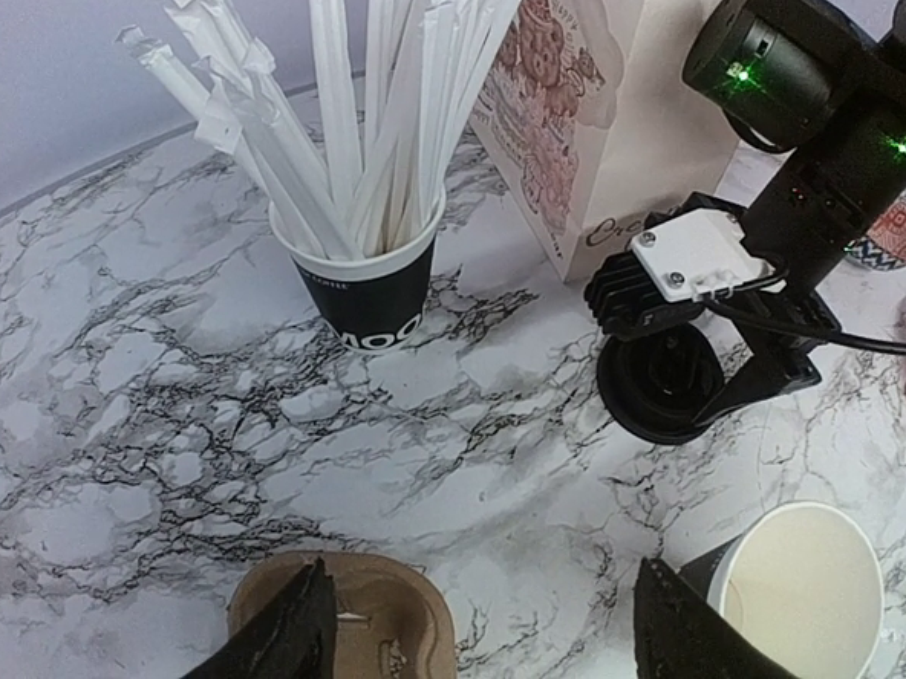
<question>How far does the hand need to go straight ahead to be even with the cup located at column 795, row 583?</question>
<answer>6 cm.</answer>
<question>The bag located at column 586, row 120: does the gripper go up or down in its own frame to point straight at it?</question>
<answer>Up.</answer>
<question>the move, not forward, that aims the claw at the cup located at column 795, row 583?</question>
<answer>Right 15 cm, down 10 cm.</answer>
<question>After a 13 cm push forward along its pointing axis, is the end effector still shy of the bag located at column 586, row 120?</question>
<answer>Yes.</answer>
